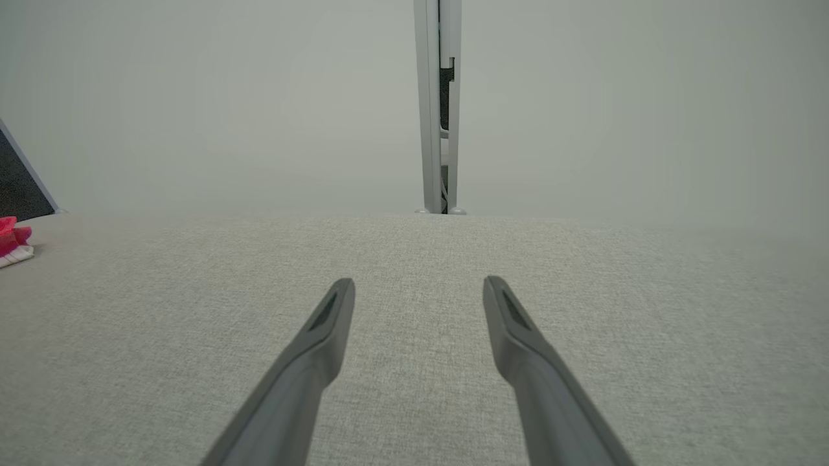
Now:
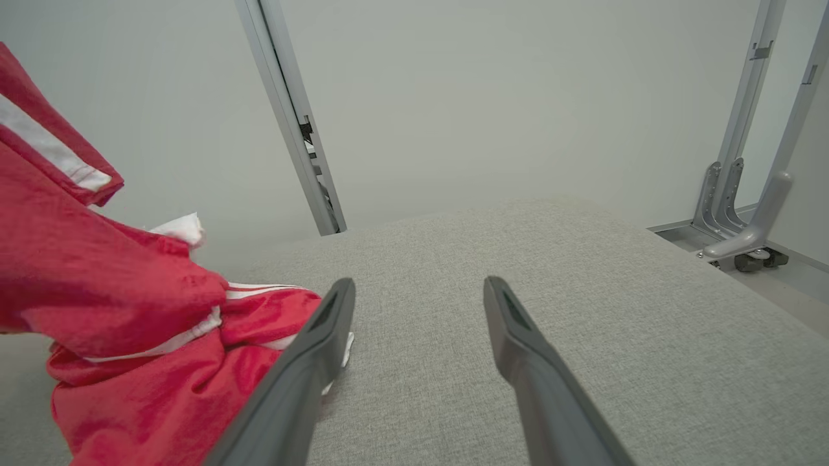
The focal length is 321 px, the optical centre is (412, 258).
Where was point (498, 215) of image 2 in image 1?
[727, 257]
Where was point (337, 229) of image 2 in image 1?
[444, 209]
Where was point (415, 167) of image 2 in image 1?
[565, 152]
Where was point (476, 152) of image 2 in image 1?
[653, 150]
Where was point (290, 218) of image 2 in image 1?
[398, 180]
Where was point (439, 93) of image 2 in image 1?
[634, 60]
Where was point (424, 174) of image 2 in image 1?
[573, 163]
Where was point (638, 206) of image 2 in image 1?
out of view
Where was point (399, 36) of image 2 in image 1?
out of view
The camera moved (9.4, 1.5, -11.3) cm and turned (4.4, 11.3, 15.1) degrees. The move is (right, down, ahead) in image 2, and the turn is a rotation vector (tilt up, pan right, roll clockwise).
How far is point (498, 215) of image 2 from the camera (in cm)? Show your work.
Same point in image 1: (727, 257)
Lens distortion: too large to triangulate
Depth by eye ≈ 43.0 cm
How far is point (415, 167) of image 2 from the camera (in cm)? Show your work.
Same point in image 1: (565, 152)
Lens distortion: small
Without the rotation = (565, 152) rotated by (-4.4, -11.3, -15.1) degrees = (465, 159)
Parallax in x = 465 - 415 = 50 px
Pixels from centre = 465 - 412 = 53 px
Depth = (focal length × move right - pixels from centre × move ahead) / parallax = (321 × 9.4 - 53 × (-11.3)) / 50 = (3017.4 - (-598.9)) / 50 = 3616.3 / 50 = 72.3 cm
